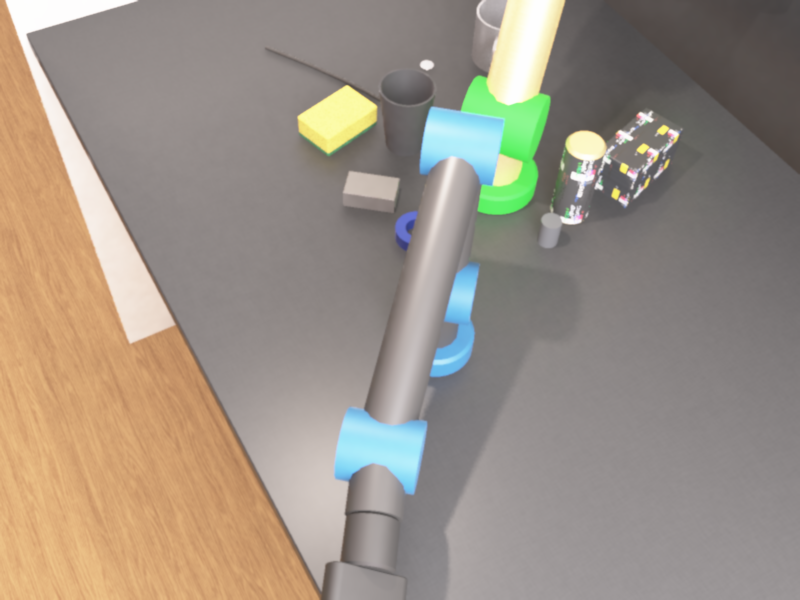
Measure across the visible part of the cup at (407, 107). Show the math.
Physical size ≈ 12.5 cm
Endpoints: (407, 68), (407, 155)
Apparent size = 155 - 68 = 87 px
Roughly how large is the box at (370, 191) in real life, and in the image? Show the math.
Physical size ≈ 7.6 cm
Endpoints: (344, 188), (397, 195)
Apparent size = √((397 - 344)² + (195 - 188)²) = 53 px
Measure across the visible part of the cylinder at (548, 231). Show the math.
Physical size ≈ 4.8 cm
Endpoints: (545, 247), (553, 213)
Apparent size = √((553 - 545)² + (247 - 213)²) = 35 px
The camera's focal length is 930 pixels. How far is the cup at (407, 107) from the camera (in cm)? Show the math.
Distance = focal length · physical size / apparent size = 930 · 12.5 / 87 = 133.6 cm
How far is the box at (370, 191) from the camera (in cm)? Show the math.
Distance = focal length · physical size / apparent size = 930 · 7.6 / 53 = 133.4 cm
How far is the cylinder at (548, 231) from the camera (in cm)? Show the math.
Distance = focal length · physical size / apparent size = 930 · 4.8 / 35 = 127.5 cm
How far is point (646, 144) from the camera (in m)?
1.305
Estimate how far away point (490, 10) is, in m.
1.495
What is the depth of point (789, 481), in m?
1.080
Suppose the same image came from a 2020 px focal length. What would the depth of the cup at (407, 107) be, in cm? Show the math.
Distance = focal length · physical size / apparent size = 2020 · 12.5 / 87 = 290.2 cm
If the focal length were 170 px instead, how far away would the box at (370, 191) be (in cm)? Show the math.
Distance = focal length · physical size / apparent size = 170 · 7.6 / 53 = 24.4 cm
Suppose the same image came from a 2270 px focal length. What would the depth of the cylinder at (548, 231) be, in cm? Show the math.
Distance = focal length · physical size / apparent size = 2270 · 4.8 / 35 = 311.3 cm
